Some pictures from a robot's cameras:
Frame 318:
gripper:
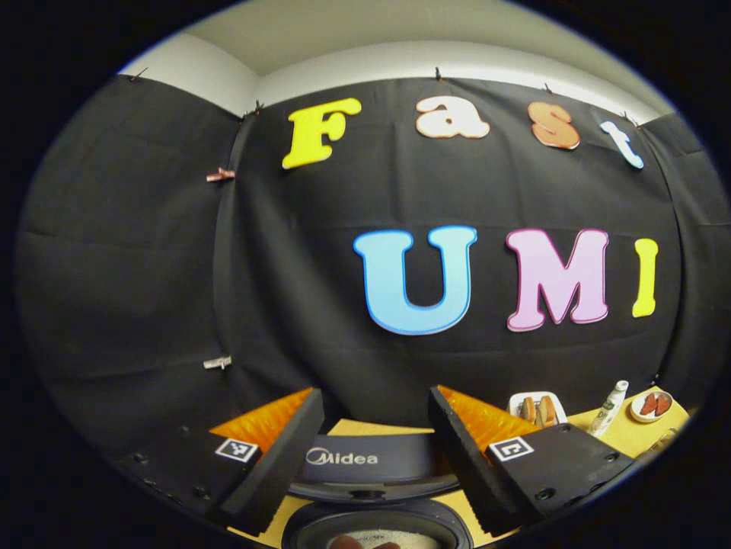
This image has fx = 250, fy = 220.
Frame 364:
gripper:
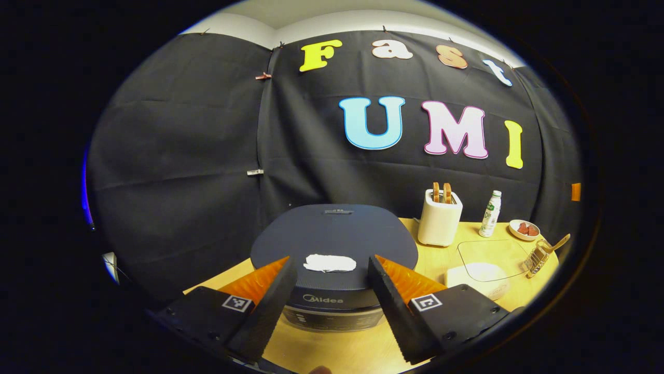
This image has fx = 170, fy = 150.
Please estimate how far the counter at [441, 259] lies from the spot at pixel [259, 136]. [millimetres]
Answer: 1126
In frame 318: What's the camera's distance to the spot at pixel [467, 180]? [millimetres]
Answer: 605
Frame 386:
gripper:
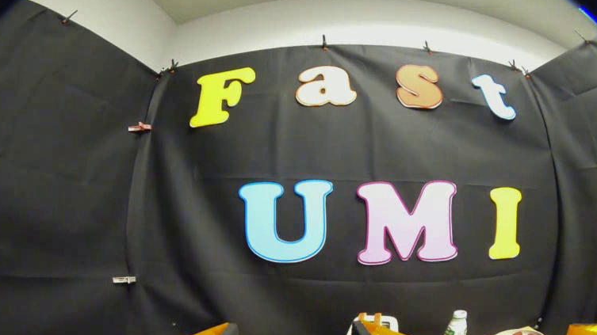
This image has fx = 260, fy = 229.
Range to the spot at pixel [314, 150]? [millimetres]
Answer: 931
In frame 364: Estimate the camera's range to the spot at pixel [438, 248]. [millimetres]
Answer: 452
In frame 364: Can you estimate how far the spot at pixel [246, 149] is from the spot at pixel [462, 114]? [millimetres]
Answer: 1195
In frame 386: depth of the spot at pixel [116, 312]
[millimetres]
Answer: 656
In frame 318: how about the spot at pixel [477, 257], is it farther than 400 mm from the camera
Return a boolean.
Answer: True
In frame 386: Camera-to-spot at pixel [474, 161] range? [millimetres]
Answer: 778
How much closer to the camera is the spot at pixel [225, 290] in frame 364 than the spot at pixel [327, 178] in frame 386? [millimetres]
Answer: 814
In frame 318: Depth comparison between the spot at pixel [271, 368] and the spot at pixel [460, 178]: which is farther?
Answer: spot at pixel [271, 368]
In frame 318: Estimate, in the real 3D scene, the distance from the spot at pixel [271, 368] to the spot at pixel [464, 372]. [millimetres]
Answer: 622
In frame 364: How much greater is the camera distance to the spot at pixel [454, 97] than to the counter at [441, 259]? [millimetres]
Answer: 154
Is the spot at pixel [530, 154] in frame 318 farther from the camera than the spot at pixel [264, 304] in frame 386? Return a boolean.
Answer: False
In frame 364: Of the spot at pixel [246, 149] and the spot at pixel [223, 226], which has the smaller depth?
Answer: spot at pixel [223, 226]
